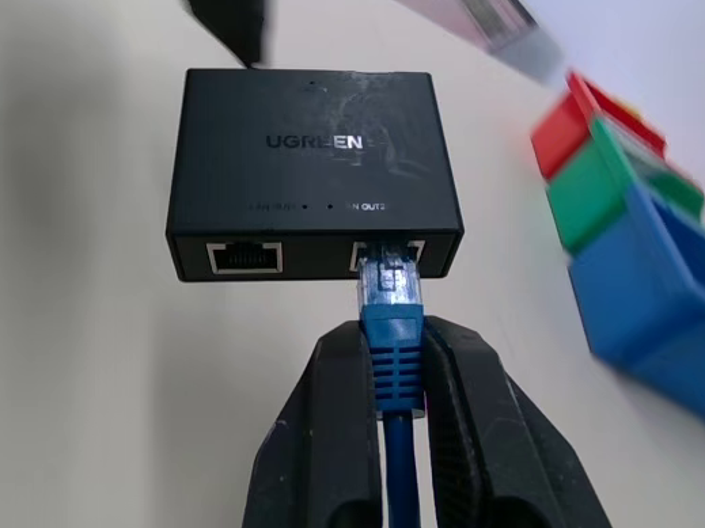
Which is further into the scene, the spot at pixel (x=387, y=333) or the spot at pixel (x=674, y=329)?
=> The spot at pixel (x=674, y=329).
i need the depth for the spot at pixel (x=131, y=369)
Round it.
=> About 18 centimeters.
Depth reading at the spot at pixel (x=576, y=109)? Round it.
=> About 53 centimeters.
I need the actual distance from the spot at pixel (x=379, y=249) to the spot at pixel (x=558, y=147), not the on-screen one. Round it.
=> About 48 centimeters.
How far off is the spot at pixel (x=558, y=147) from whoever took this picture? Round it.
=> About 53 centimeters.
